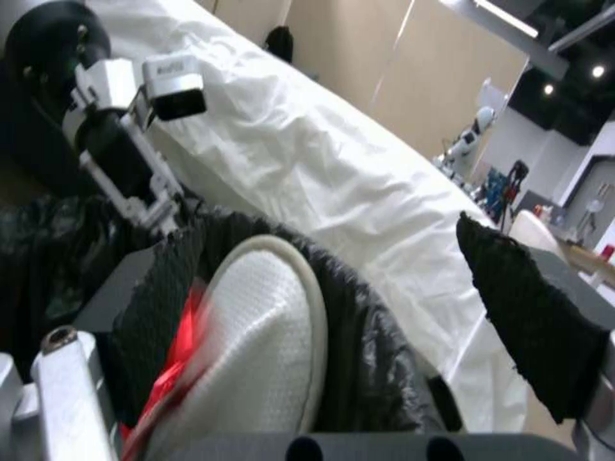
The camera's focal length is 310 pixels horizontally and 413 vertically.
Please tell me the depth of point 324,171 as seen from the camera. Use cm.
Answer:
Close to 48.3 centimeters.
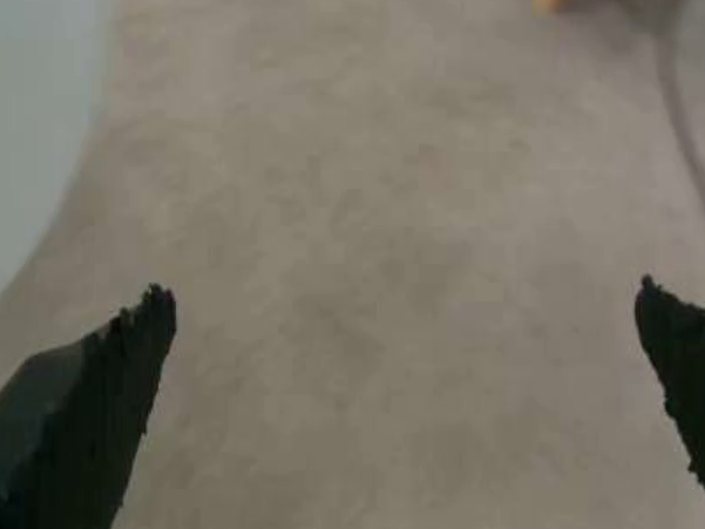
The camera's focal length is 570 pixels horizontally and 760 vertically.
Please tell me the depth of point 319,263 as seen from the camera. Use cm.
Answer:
Close to 61.9 centimeters.
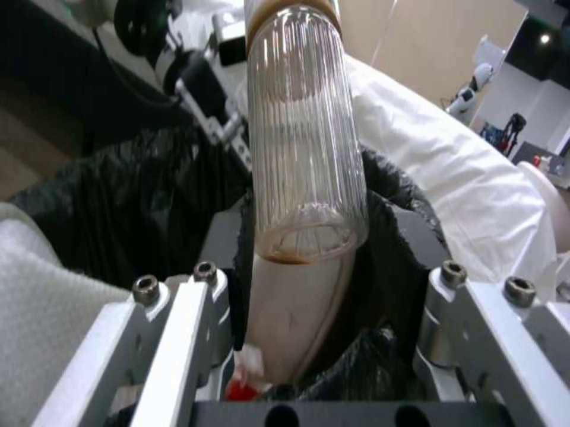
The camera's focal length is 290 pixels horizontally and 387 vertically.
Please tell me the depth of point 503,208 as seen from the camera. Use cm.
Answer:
Close to 49.7 centimeters.
